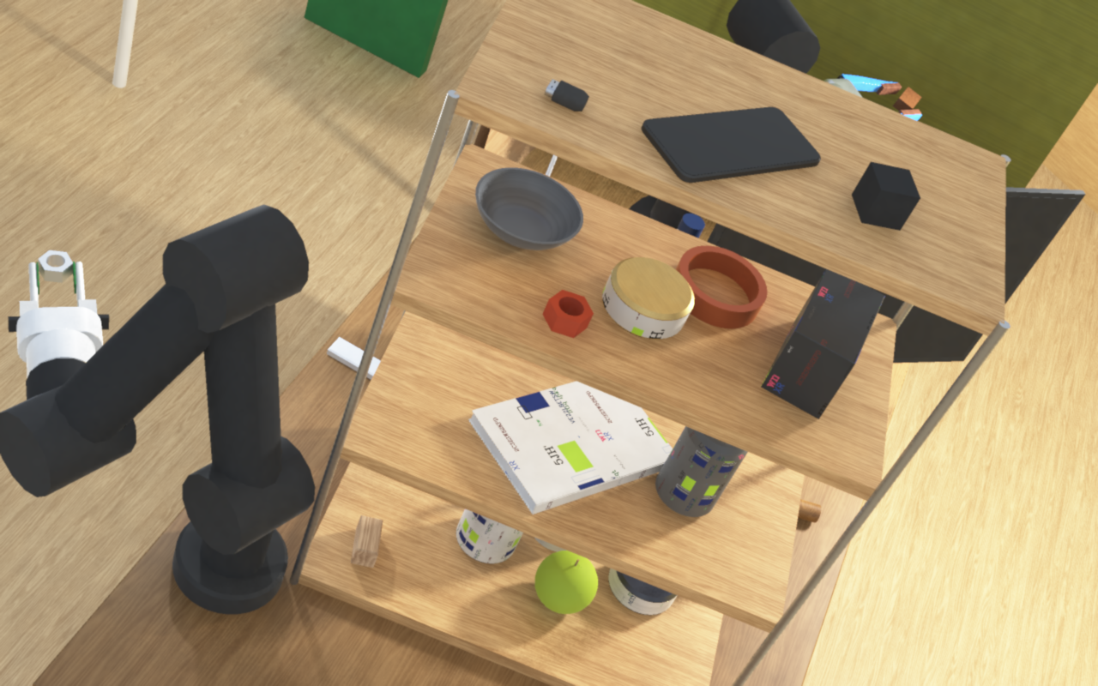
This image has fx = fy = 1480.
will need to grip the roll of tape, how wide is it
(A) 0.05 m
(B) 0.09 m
B
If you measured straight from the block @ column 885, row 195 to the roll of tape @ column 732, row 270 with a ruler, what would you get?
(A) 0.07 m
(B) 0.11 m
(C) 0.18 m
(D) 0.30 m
D
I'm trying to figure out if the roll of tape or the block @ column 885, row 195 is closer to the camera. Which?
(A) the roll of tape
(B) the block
B
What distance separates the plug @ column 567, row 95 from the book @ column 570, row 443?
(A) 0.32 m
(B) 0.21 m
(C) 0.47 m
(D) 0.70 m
C
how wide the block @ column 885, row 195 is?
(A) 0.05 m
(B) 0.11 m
A
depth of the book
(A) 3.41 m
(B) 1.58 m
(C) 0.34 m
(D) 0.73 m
B
